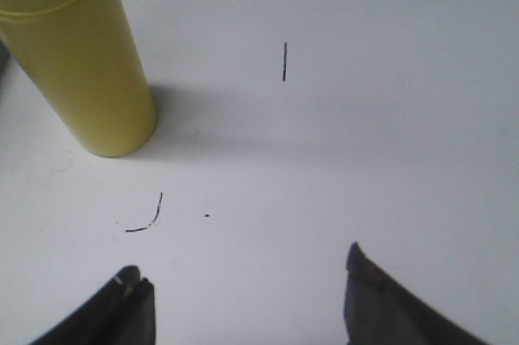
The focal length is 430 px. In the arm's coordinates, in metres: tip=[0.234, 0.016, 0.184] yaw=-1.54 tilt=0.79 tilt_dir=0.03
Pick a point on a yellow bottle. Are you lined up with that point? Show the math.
Yellow bottle: at (63, 28)
Going straight down, the gripper lands at: (249, 340)
Error right in the picture: about -0.081 m
Error up in the picture: about 0.124 m
Picture right, in the arm's axes = (cos(yaw), sin(yaw)) = (cos(-1.54), sin(-1.54)) = (0.031, -1.000)
Picture up, in the arm's axes = (-sin(yaw), cos(yaw)) = (1.000, 0.031)
Move = error right * picture right + error up * picture up = -0.081 * (0.031, -1.000) + 0.124 * (1.000, 0.031) = (0.121, 0.085) m
New position = tip + move = (0.234, 0.016) + (0.121, 0.085) = (0.355, 0.101) m
Length of the move = sqrt(0.121^2 + 0.085^2) = 0.148 m
Lined up (within 0.02 m)? 0.148 >= 0.02, so no
